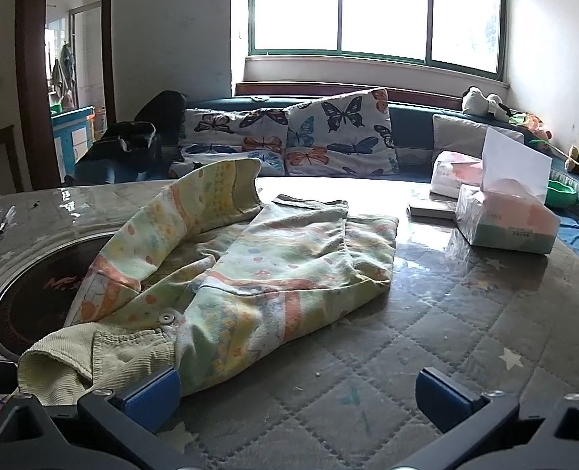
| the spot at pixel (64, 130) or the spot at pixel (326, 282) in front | The spot at pixel (326, 282). |
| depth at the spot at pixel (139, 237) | 0.309 metres. |
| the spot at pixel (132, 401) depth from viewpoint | 0.089 metres. |
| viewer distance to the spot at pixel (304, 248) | 0.357 metres. |
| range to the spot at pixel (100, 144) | 1.459 metres. |
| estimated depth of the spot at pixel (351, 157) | 1.860 metres. |
